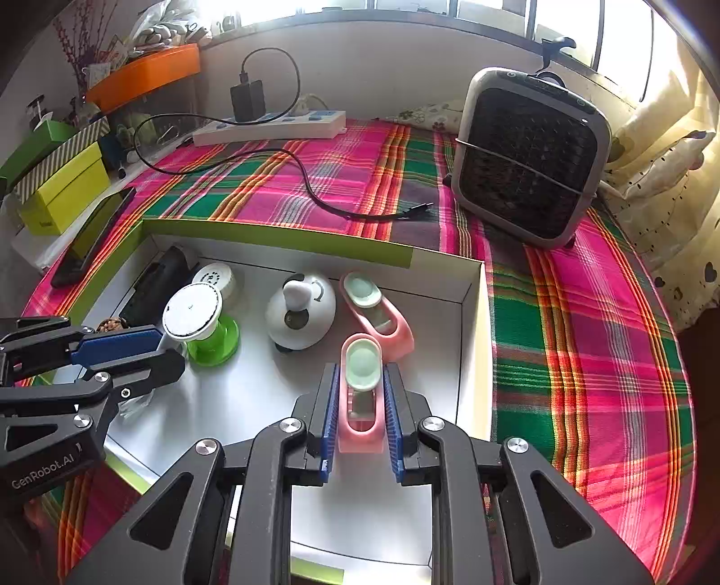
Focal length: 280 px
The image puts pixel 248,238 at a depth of 15.5 centimetres.
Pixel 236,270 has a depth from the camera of 17.1 centimetres.
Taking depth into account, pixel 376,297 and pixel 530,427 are 10.6 centimetres apart.
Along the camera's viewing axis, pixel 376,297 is 13.0 centimetres out.
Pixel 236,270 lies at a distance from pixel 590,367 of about 24.3 centimetres.
